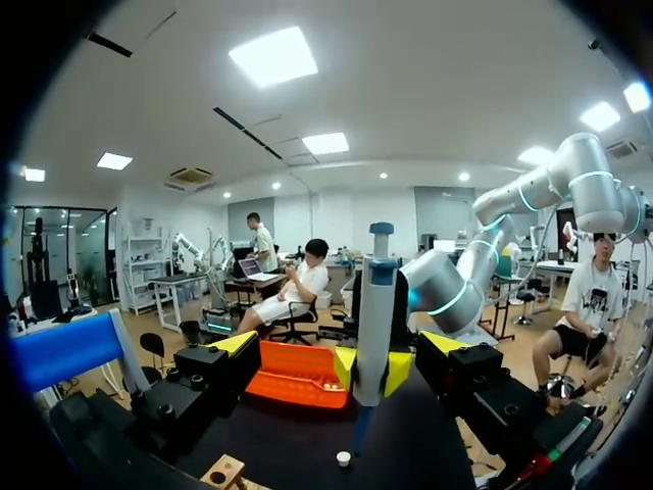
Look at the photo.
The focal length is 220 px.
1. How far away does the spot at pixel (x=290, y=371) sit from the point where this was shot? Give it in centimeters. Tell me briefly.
In this image, the depth of the spot at pixel (x=290, y=371) is roughly 54.2 cm.
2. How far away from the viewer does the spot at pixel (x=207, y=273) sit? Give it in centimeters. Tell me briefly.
The spot at pixel (x=207, y=273) appears at a camera distance of 245.9 cm.
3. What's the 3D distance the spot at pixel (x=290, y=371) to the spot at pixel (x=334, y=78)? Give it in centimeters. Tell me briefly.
Straight-line distance, the spot at pixel (x=290, y=371) to the spot at pixel (x=334, y=78): 217.6 cm.
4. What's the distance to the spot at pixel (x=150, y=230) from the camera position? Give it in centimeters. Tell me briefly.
Looking through the camera, the spot at pixel (x=150, y=230) is about 337.8 cm away.
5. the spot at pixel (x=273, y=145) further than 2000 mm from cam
Yes
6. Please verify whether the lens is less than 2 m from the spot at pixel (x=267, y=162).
No
